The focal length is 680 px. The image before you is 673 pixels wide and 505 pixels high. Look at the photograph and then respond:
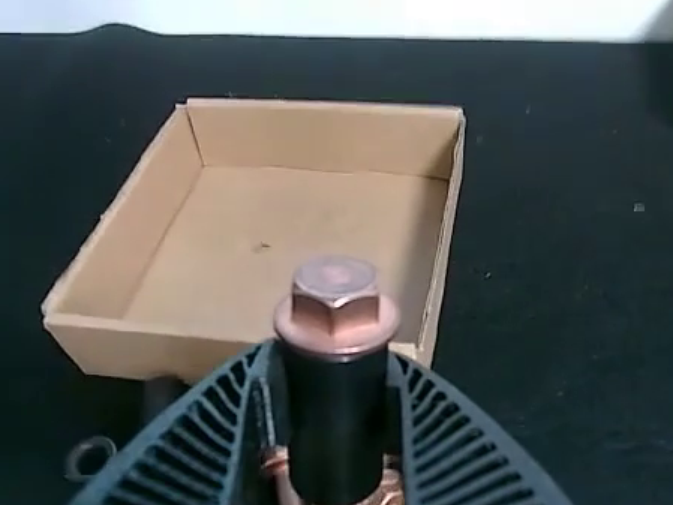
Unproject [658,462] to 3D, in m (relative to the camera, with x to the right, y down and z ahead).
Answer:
(0.117, 0.076, 0.246)

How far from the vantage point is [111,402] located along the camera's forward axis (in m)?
0.300

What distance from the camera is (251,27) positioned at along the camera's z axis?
0.479 m

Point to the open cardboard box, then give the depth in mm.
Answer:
[270, 236], 346 mm

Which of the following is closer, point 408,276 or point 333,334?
point 333,334

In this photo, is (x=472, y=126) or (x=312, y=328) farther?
(x=472, y=126)

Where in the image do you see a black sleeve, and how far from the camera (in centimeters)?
(335, 424), 12.2 centimeters

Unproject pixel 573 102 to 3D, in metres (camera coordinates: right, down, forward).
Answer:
(0.137, -0.087, 0.393)

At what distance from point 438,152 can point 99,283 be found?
177 millimetres

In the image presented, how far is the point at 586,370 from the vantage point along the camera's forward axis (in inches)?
10.84

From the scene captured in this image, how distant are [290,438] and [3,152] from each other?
0.376 m

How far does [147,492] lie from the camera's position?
0.092 metres

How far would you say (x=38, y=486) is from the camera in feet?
0.908

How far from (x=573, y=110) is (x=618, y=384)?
181mm

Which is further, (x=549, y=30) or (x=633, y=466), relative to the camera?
(x=549, y=30)

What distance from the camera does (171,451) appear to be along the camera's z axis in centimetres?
9.8

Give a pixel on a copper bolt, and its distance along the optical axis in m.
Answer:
(335, 309), 0.112 m

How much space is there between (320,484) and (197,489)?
44 mm

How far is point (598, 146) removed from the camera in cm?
36.4

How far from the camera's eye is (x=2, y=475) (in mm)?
282
